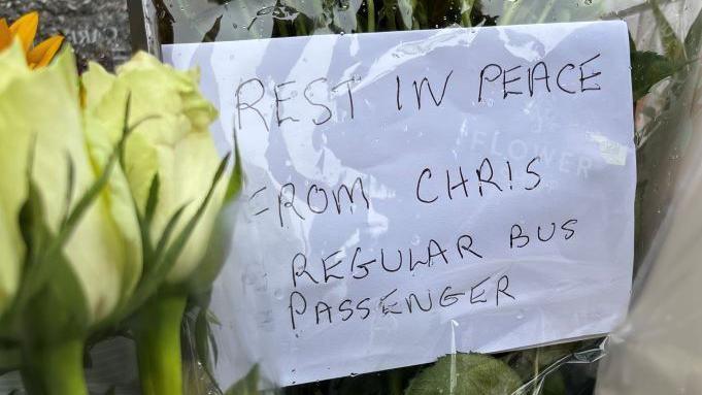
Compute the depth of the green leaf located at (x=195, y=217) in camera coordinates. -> Approx. 26.9 cm
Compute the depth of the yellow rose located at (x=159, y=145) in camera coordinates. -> Approx. 27.2 cm
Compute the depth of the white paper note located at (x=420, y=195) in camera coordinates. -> Approx. 38.4 cm
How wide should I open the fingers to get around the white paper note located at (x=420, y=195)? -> Approx. 14.6 cm
